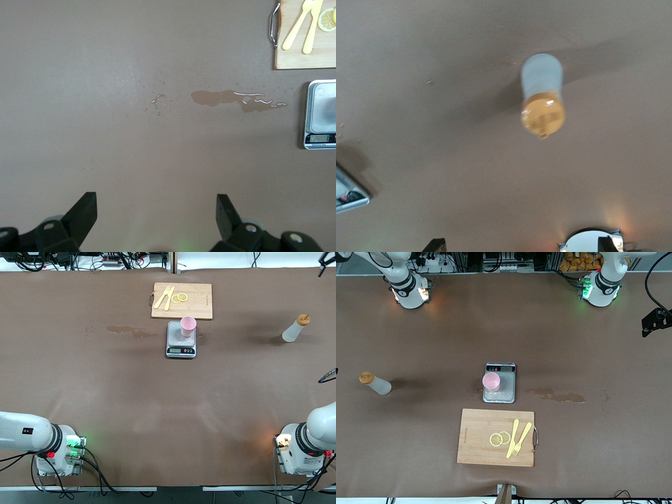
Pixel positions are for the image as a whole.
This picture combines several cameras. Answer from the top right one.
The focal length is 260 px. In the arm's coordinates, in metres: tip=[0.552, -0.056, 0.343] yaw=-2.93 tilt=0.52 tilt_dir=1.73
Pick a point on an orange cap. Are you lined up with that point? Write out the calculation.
Orange cap: pixel (543, 115)
Where the gripper would land: (533, 103)
Gap right in the image ≈ 0.012 m
Gap up in the image ≈ -0.015 m
Image right, in the arm's axes = (cos(yaw), sin(yaw)) = (cos(-2.93), sin(-2.93)) = (-0.978, -0.210)
Image up, in the arm's axes = (-sin(yaw), cos(yaw)) = (0.210, -0.978)
Move = gap right × image right + gap up × image up = 0.012 × (-0.978, -0.210) + (-0.015) × (0.210, -0.978) = (-0.015, 0.012) m
New position = tip + move = (0.552, -0.056) + (-0.015, 0.012) = (0.537, -0.044) m
Distance to move = √((-0.015)² + 0.012²) = 0.019 m
Lined up (within 0.02 m)? 0.019 < 0.02, so yes
